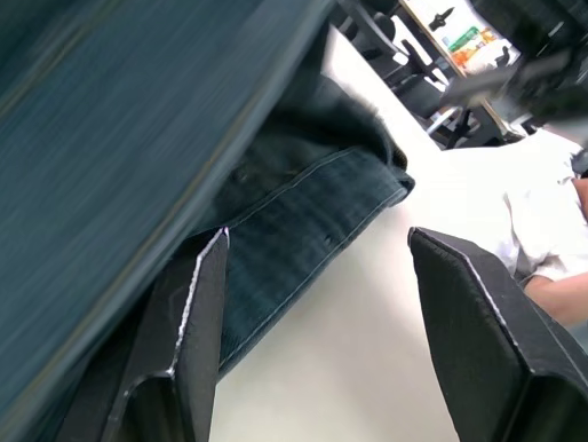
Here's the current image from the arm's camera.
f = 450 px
Input: Would you say the spot at (x=338, y=144) lies more than 60 centimetres from where the camera is?
Output: no
Input: Is distance camera to the spot at (x=106, y=76) smaller than 6 centimetres?
Output: no
Input: Looking at this photo, what's the depth of the spot at (x=519, y=290)? Say it as you would aloud.
Output: seven centimetres
